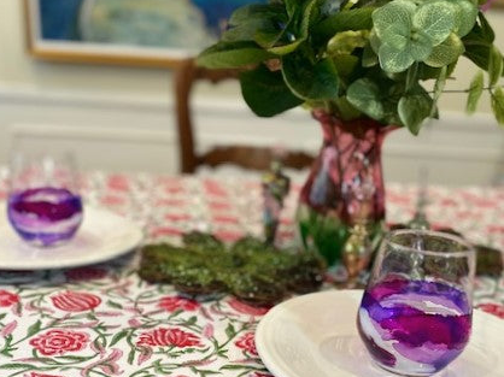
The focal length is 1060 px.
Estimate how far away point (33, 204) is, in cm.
127.8
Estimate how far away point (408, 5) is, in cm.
100.2
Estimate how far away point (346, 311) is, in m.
1.148
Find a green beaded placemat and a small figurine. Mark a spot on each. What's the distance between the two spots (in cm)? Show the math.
Green beaded placemat: at (230, 267), depth ≈ 127.4 cm
Small figurine: at (274, 199), depth ≈ 137.5 cm
Gap across the image ≈ 10.9 cm
Depth gap = 137.5 - 127.4 = 10.1 cm
Total distance = √(gap across the image² + depth gap²) = √(10.9² + 10.1²) = 14.9 cm
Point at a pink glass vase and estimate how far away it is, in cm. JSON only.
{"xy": [343, 186], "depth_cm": 127.2}
